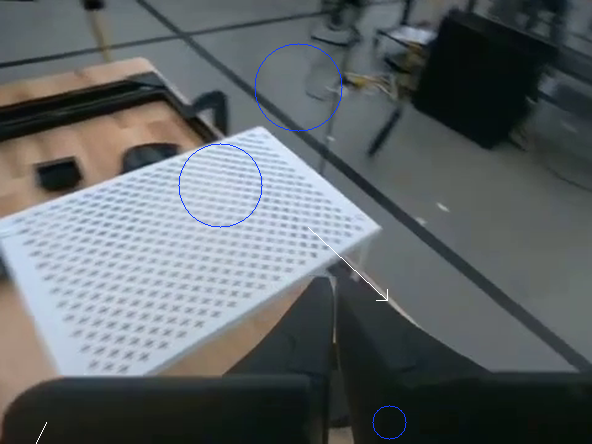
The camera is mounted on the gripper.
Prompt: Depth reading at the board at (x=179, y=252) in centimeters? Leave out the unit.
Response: 37.2

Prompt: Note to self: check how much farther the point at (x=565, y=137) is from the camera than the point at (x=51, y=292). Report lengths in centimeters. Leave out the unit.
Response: 216.9

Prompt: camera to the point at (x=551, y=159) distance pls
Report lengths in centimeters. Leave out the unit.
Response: 234.5

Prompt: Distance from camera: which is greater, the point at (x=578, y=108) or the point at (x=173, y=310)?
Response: point at (x=578, y=108)

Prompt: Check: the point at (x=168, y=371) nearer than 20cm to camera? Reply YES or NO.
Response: NO

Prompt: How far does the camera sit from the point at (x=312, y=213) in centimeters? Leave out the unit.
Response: 42.9

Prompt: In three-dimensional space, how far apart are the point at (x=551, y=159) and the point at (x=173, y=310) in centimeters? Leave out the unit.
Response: 261.7

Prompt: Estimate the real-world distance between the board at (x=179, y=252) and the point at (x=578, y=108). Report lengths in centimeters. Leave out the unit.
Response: 295.1

